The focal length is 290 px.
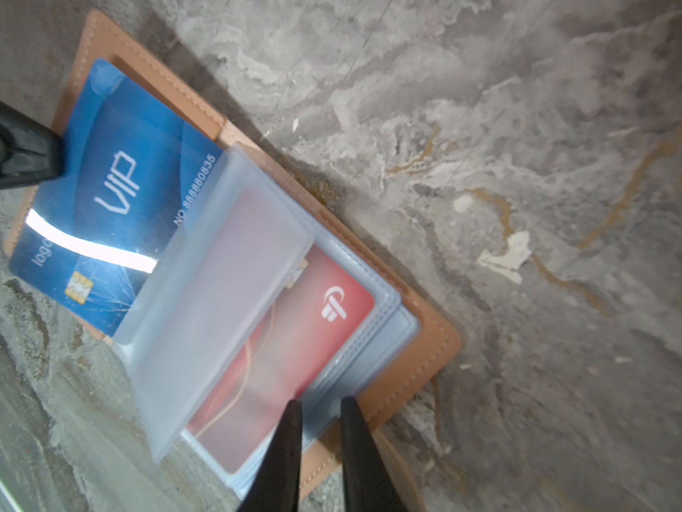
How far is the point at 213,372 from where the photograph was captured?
0.318 feet

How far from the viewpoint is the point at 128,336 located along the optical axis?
0.348ft

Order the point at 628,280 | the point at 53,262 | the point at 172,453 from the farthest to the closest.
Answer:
the point at 172,453 > the point at 53,262 > the point at 628,280

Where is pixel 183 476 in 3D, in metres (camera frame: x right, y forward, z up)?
(-0.071, 0.125, -0.093)

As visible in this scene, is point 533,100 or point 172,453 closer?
point 533,100

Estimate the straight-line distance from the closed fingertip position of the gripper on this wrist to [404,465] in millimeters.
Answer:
33

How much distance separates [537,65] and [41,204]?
0.166 meters

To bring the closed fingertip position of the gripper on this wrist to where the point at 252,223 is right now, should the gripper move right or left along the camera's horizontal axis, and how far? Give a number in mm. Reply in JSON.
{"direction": "left", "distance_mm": 20}

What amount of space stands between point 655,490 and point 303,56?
153 millimetres

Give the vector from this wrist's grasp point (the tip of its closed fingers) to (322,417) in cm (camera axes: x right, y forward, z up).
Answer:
(0.1, 0.0, -0.1)

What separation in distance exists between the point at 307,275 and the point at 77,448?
166 millimetres

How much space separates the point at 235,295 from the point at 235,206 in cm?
2.7

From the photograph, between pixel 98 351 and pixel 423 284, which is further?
pixel 98 351

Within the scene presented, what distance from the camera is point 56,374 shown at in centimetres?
14.2

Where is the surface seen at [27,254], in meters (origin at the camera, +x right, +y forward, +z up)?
(-0.121, 0.102, 0.001)

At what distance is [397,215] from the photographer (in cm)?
9.1

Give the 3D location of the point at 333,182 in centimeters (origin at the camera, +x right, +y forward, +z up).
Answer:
(-0.3, 9.5, 2.3)

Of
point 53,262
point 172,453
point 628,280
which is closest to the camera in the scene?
point 628,280

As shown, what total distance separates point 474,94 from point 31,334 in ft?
0.757

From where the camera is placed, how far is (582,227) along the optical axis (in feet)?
0.261

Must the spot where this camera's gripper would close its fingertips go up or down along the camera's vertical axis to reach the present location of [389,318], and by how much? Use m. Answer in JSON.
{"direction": "up", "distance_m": 0.032}

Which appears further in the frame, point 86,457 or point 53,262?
point 86,457

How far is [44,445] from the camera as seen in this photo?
15.1cm

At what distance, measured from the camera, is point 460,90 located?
8.3 cm

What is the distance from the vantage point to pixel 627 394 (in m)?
0.081

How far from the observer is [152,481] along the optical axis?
0.130 metres

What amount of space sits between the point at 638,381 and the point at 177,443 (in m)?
0.163
